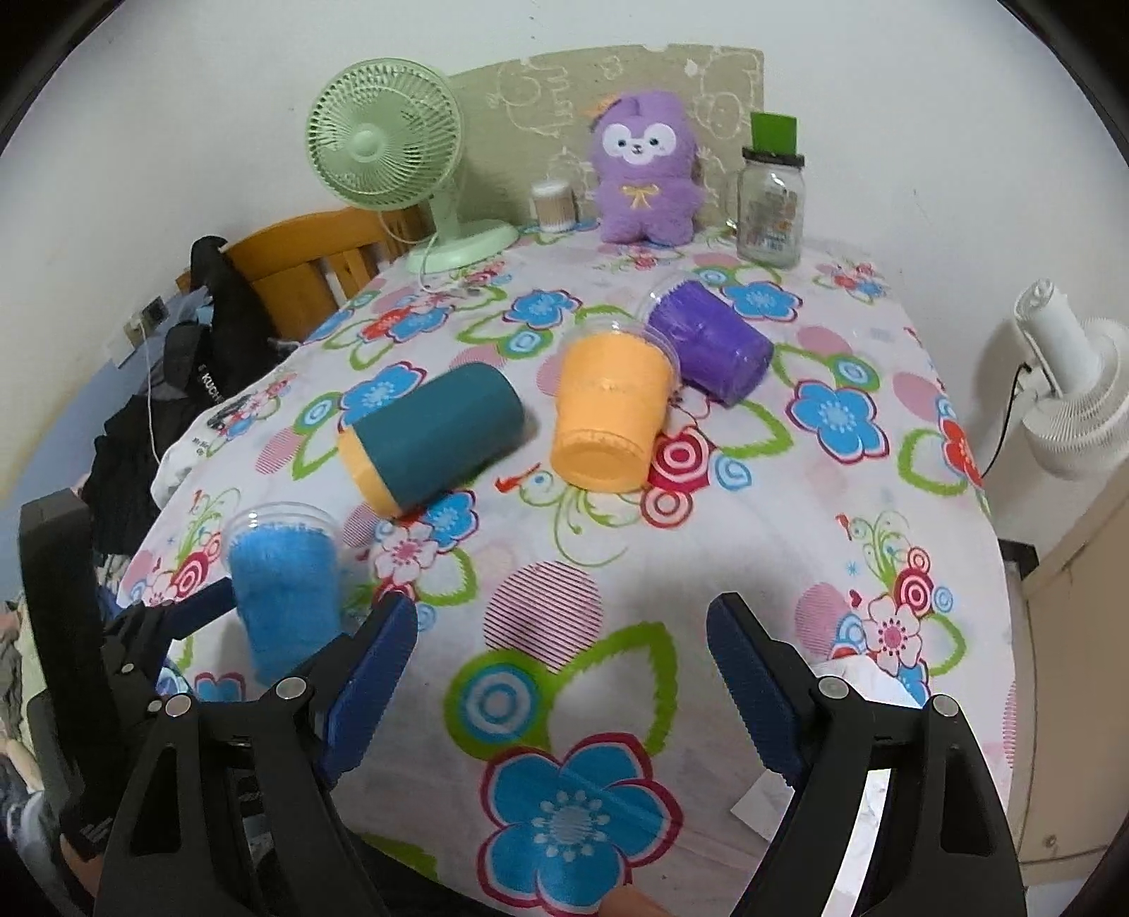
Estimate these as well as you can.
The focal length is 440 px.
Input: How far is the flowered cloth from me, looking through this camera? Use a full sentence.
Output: The z-distance from the camera to the flowered cloth is 16 cm.
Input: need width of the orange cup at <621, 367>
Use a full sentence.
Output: Edge to edge, the orange cup at <621, 367> spans 6 cm.
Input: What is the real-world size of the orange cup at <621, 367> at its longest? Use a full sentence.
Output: The true length of the orange cup at <621, 367>, not its pixel size, is 10 cm.
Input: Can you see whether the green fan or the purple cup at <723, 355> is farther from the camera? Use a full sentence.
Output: Seen from the camera, of the green fan and the purple cup at <723, 355> the further one is the green fan.
